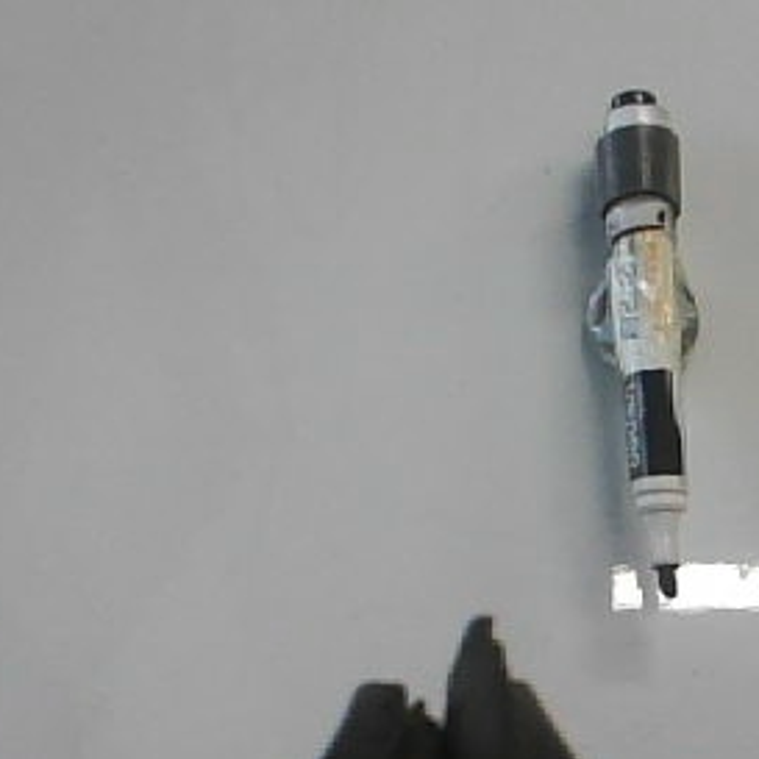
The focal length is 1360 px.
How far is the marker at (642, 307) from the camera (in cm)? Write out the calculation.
Physical span ~ 11.7 cm
Opposite edges: (642, 93), (642, 532)
Apparent span = 532 - 93 = 439 px
Distance = focal length * physical span / apparent span = 1360 * 11.7 / 439 = 36.2 cm
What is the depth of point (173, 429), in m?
0.382
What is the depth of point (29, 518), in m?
0.380
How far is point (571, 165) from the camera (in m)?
0.389
